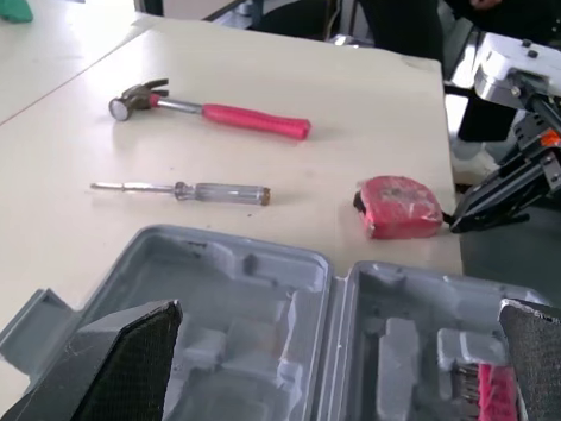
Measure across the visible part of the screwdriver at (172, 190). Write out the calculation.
Actual size ≈ 13.0 cm
Edges: (90, 185), (270, 196)
Size in pixels = √((270 - 90)² + (196 - 185)²) = 180 px
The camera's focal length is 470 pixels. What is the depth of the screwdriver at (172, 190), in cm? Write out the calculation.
Depth = focal length × actual size / size in pixels = 470 × 13.0 / 180 = 33.9 cm
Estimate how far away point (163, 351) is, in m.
0.090
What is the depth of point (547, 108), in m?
0.266
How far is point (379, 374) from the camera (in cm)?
22.4
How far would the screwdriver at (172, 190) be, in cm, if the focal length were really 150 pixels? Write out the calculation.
Depth = focal length × actual size / size in pixels = 150 × 13.0 / 180 = 10.8 cm
